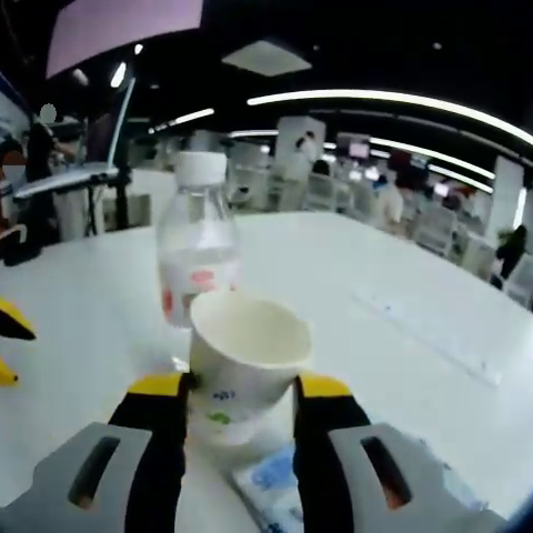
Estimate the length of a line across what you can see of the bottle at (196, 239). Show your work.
Actual size ≈ 5.4 cm
Edges: (157, 239), (238, 239)
Apparent size = 238 - 157 = 81 px
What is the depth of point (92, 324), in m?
0.229
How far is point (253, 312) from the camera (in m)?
0.125
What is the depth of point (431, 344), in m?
0.230
